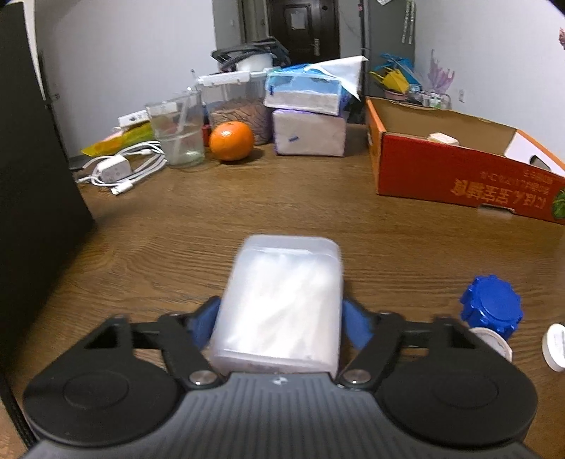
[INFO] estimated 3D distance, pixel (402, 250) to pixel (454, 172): 11 cm.
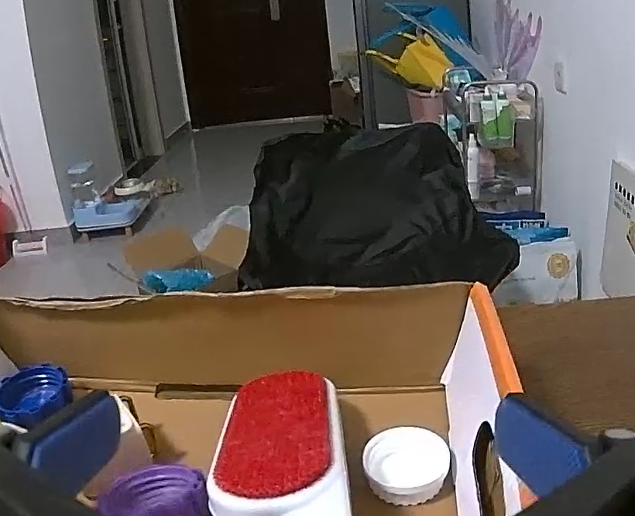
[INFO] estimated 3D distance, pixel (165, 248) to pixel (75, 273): 72 cm.
